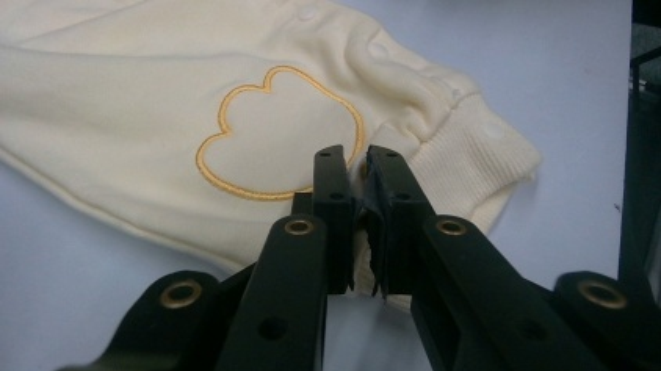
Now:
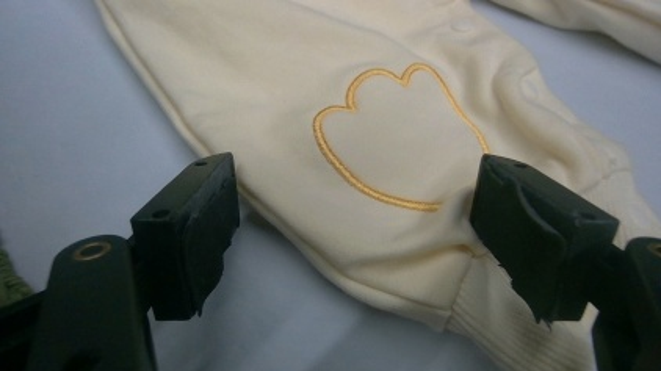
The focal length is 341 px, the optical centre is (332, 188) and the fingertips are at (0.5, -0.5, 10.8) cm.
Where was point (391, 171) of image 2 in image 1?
[278, 171]
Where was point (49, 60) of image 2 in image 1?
out of view
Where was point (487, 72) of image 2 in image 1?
[338, 49]
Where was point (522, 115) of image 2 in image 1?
[374, 76]
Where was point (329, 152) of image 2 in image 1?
[219, 181]
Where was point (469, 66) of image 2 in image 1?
[322, 49]
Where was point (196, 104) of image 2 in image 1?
[83, 177]
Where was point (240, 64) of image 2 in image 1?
[111, 128]
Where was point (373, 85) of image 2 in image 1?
[239, 103]
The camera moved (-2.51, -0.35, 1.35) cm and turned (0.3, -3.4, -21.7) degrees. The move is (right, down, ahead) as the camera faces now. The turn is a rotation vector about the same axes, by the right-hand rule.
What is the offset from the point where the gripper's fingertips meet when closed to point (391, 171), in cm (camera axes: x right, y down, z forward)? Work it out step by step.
In image 1: (278, 171)
Lens distortion: small
Corrected for the turn = (278, 171) rotated by (-0.3, 3.4, 21.7) degrees = (308, 158)
Parallax in x = 308 - 391 = -83 px
Pixels from centre = 308 - 332 = -24 px
Depth = (focal length * move right - pixels from centre * move ahead) / parallax = (341 * (-2.51) - (-24) * 1.35) / (-83) = (-855.91 - (-32.4)) / (-83) = -823.51 / (-83) = 9.9 cm
Right of the camera = (x - centre x) * depth / focal length = (391 - 332) * 9.9 / 341 = 1.7 cm
Down from the camera = (y - centre y) * depth / focal length = (171 - 188) * 9.9 / 341 = -0.5 cm
From the fingertips = (right, down, depth) - fingertips = (1.7, -0.5, 9.9) - (0.5, -0.5, 10.8) = (1.2, 0.0, -0.9) cm
Is that point where the fingertips would close? yes
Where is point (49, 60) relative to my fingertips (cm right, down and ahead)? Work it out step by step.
In image 1: out of view, so can't triangulate
Estimated depth ~ 12.2 cm
Right of the camera = (x - centre x) * depth / focal length = (49 - 332) * 12.2 / 341 = -10.1 cm
Down from the camera = (y - centre y) * depth / focal length = (60 - 188) * 12.2 / 341 = -4.6 cm
From the fingertips = (right, down, depth) - fingertips = (-10.1, -4.6, 12.2) - (0.5, -0.5, 10.8) = (-10.6, -4.1, 1.4) cm
Is that point where the fingertips would close? no
